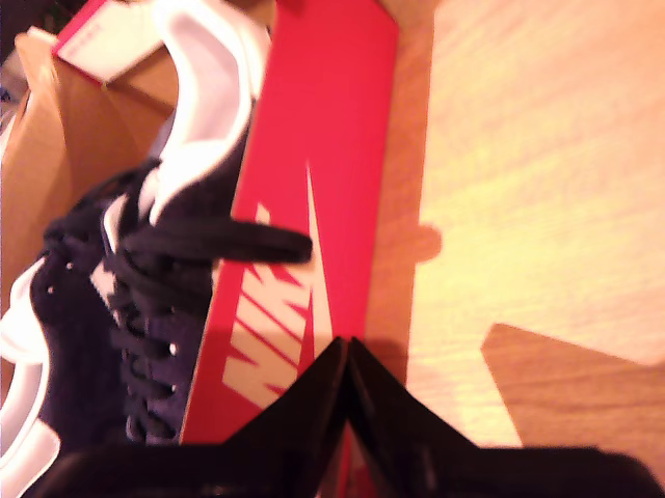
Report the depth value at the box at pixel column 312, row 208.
19.2 centimetres
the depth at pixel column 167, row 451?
5.7 centimetres
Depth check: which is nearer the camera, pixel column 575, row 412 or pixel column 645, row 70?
pixel column 575, row 412
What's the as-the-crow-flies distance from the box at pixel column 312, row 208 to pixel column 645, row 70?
13.6 centimetres
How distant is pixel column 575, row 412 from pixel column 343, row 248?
10.7 centimetres
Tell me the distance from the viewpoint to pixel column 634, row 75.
17.9 centimetres
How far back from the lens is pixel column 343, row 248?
20.9 centimetres
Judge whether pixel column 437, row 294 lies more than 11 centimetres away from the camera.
yes
